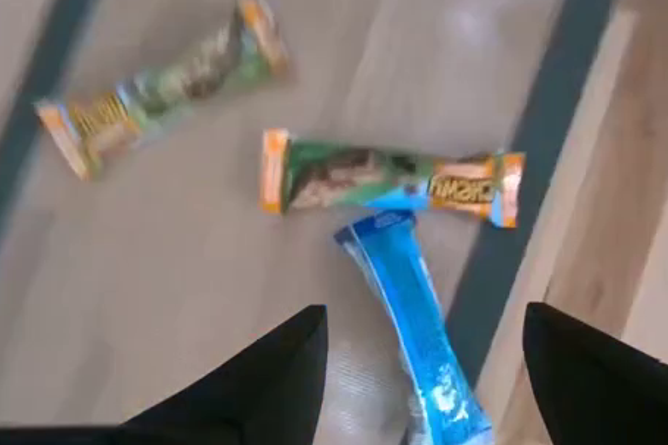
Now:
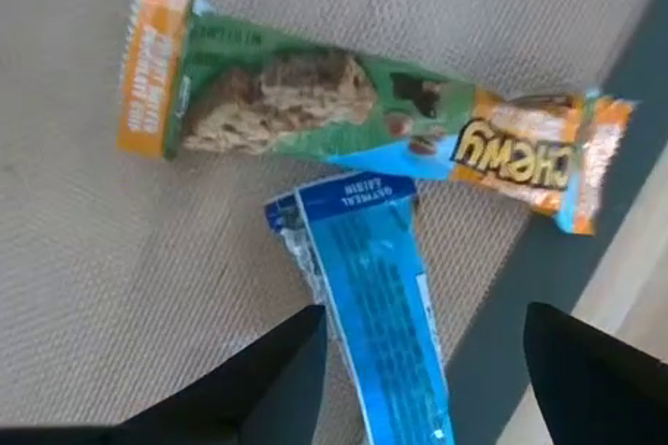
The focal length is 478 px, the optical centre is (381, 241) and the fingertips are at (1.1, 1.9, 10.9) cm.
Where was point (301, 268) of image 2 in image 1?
[356, 260]
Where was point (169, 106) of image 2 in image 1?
[283, 187]
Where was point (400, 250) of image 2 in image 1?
[409, 247]
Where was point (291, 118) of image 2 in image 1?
[344, 184]
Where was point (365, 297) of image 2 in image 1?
[394, 273]
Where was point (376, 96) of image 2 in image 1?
[385, 168]
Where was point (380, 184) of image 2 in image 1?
[394, 215]
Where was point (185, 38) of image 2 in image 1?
[288, 153]
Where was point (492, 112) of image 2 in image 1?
[444, 168]
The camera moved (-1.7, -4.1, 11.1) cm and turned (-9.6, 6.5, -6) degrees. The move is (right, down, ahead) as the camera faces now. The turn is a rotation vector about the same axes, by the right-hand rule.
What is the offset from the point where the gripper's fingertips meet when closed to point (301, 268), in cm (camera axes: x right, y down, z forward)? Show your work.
In image 1: (356, 260)
Lens distortion: small
With the camera's turn undone = (356, 260) rotated by (9.6, -6.5, 6) degrees = (303, 174)
Disparity in y = 174 - 268 = -94 px
Pixels from centre = 174 - 241 = -67 px
Depth = (focal length * move down - pixels from centre * move ahead) / disparity = (478 * (-4.1) - (-67) * 11.1) / (-94) = (-1959.8 - (-743.7)) / (-94) = -1216.1 / (-94) = 12.9 cm
Right of the camera = (x - centre x) * depth / focal length = (301 - 381) * 12.9 / 478 = -2.2 cm
Down from the camera = (y - centre y) * depth / focal length = (268 - 241) * 12.9 / 478 = 0.7 cm
Offset = (right, down, depth) - fingertips = (-2.2, 0.7, 12.9) - (1.1, 1.9, 10.9) = (-3.3, -1.2, 2.0) cm
Between the fingers? no
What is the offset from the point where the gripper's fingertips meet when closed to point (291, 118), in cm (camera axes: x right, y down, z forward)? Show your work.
In image 1: (344, 184)
Lens distortion: small, but there's too little parallax to triangulate reliably
Depth by eye ~ 12.2 cm
Right of the camera = (x - centre x) * depth / focal length = (291 - 381) * 12.2 / 478 = -2.3 cm
Down from the camera = (y - centre y) * depth / focal length = (118 - 241) * 12.2 / 478 = -3.1 cm
Offset = (right, down, depth) - fingertips = (-2.3, -3.1, 12.2) - (1.1, 1.9, 10.9) = (-3.4, -5.0, 1.3) cm
Between the fingers? no
